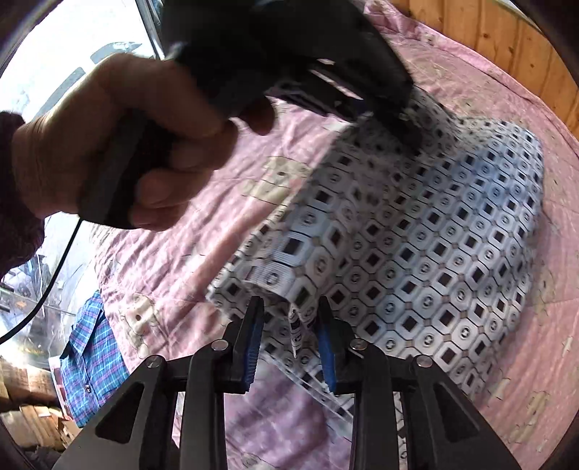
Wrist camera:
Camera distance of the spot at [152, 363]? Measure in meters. 0.06
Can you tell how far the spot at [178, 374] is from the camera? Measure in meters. 0.06
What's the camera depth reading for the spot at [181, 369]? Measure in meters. 0.07
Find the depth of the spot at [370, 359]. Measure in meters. 0.07
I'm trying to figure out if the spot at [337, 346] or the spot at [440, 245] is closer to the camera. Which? spot at [337, 346]
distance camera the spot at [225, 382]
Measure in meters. 0.06
